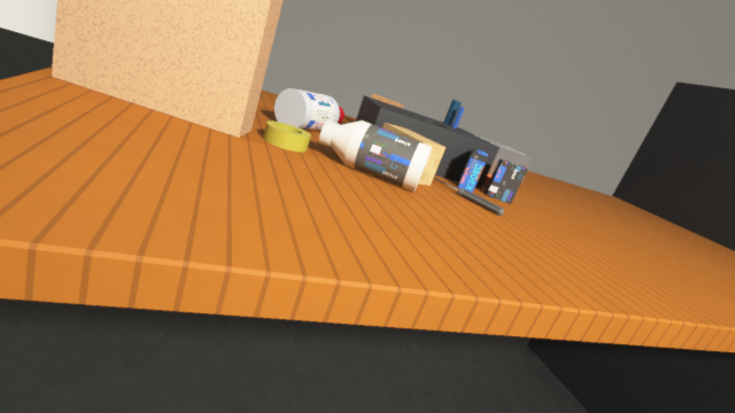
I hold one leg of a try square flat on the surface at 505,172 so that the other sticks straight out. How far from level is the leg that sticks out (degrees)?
0
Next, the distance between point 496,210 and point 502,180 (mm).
109
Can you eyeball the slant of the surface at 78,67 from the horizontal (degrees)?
90
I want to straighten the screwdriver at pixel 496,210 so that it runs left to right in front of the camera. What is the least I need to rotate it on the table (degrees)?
42
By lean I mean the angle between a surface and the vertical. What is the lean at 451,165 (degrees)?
0
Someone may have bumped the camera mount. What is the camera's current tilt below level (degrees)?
18
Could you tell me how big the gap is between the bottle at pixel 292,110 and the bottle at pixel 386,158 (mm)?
72
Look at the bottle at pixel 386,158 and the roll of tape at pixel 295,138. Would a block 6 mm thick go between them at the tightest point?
yep
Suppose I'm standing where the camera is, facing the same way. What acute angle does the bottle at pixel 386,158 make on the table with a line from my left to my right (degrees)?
13
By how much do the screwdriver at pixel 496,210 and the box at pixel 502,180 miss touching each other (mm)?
78
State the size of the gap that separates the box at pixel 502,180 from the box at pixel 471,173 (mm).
20
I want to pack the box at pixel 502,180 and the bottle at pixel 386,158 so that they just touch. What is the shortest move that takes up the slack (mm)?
154
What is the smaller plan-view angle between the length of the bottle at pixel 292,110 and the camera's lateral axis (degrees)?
61
